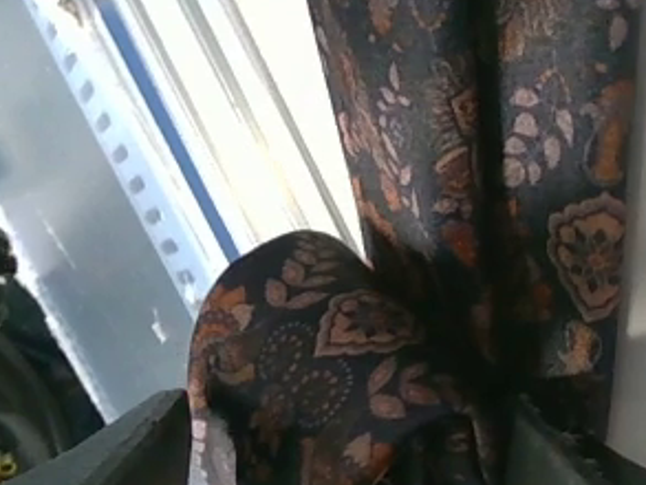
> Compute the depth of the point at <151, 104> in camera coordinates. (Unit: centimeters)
23.3 centimeters
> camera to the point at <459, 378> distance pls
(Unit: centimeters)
12.7 centimeters
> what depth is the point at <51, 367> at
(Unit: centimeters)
92.2 centimeters
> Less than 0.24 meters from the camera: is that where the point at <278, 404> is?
yes
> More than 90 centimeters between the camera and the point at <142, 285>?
no
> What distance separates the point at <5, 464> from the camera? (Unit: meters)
0.846 meters
